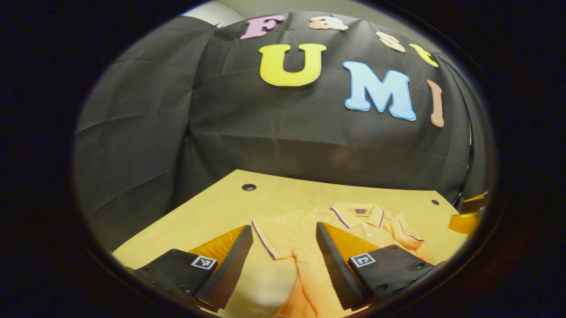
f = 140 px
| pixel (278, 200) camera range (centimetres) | 46.3 |
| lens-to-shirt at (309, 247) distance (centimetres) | 25.7 |
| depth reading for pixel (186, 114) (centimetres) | 72.5 |
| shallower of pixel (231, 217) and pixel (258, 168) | pixel (231, 217) |
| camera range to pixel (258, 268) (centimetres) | 19.9 |
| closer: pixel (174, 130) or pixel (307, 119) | pixel (307, 119) |
